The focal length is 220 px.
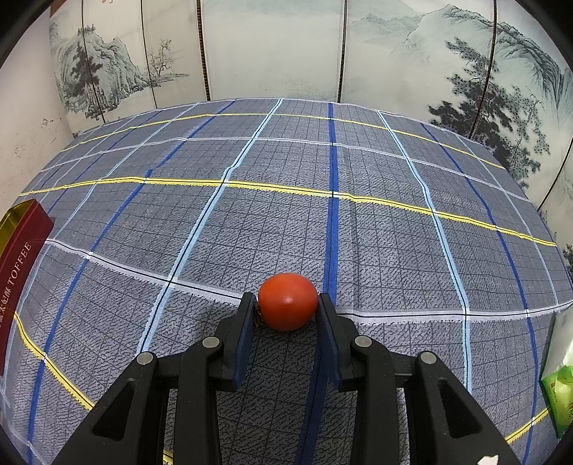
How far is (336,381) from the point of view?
6.2cm

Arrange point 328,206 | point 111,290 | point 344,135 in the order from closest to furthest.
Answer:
point 111,290
point 328,206
point 344,135

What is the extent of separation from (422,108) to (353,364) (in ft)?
2.642

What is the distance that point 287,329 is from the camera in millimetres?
104

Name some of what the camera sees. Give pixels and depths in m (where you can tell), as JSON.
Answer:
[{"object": "screen", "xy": [271, 44]}, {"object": "cloth", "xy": [250, 222], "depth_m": 0.170}, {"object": "glossier red tomato", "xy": [288, 300], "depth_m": 0.100}]

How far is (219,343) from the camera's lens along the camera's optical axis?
72 mm

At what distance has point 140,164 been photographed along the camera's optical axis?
24.8 cm

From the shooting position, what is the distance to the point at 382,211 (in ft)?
0.589

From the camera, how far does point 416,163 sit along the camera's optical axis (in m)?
0.247

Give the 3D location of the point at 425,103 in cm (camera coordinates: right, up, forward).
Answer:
(46.1, 43.5, 54.1)

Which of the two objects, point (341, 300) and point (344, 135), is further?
point (344, 135)

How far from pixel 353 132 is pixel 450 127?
0.568 metres

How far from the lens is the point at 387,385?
5.0 centimetres

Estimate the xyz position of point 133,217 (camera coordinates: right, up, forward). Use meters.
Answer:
(-0.146, 0.016, 0.177)

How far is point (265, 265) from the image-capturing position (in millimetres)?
143

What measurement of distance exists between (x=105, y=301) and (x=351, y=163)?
0.267m

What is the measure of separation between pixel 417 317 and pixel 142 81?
4.621ft

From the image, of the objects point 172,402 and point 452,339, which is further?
point 452,339
